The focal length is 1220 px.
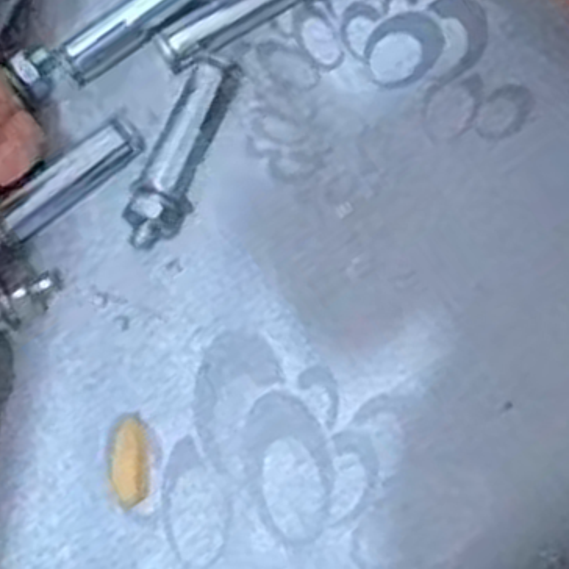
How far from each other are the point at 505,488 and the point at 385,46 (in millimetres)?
122

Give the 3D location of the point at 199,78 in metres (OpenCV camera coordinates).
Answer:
(-0.023, -0.055, 0.324)

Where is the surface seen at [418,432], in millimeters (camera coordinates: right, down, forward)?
(33, 36, 303)

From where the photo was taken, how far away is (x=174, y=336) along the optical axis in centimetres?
31.0

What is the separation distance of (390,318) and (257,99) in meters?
0.07

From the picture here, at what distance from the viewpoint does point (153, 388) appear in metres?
0.31

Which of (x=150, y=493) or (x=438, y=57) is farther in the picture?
(x=438, y=57)

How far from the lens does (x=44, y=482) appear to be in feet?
0.99

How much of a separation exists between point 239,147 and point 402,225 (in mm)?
48

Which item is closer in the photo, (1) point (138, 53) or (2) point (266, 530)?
(2) point (266, 530)

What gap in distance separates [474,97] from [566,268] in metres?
0.05

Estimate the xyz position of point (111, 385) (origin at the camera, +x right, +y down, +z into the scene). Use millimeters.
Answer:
(-43, 25, 307)

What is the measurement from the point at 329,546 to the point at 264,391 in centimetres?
4.0

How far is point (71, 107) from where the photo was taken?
32.6cm

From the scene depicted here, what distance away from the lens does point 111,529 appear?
0.978ft

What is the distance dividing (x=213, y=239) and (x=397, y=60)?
72mm

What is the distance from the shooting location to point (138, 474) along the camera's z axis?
0.985ft

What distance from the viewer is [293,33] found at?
0.34 metres

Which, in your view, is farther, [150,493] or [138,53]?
[138,53]

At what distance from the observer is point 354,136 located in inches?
12.82

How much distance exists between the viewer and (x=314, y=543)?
0.972 feet
